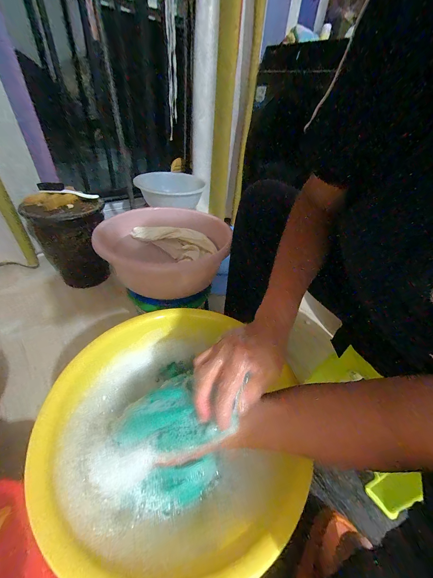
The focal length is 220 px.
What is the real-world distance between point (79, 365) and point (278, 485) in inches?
12.24

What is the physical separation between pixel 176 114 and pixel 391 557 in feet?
5.18

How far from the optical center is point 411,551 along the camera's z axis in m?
0.30

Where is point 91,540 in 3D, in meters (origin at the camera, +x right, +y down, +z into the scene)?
(-0.116, 0.233, 0.208)

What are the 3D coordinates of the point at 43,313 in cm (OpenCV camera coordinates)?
(-63.1, 8.9, 81.7)

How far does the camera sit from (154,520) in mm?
252

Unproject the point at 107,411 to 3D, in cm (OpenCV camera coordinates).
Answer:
(-15.7, 17.6, 32.2)

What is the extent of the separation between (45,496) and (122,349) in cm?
20.3

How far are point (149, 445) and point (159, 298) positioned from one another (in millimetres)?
375

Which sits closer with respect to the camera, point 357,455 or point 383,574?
point 357,455

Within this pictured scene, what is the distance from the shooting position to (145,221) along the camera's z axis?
71.5cm

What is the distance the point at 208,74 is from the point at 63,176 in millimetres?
823

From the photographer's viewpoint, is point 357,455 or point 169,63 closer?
point 357,455

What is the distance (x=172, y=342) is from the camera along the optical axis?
43.5 cm

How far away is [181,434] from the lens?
0.25 m

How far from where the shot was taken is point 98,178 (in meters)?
1.14

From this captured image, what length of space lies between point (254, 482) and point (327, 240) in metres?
0.34

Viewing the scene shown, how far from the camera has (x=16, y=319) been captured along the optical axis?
77.1 cm

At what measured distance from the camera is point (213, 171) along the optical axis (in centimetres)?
118.7

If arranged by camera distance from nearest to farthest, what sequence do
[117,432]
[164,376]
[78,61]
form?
[117,432] < [164,376] < [78,61]

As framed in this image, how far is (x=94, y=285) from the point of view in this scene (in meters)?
0.95

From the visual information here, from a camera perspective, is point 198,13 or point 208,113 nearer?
point 198,13

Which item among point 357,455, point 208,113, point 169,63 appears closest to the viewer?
point 357,455
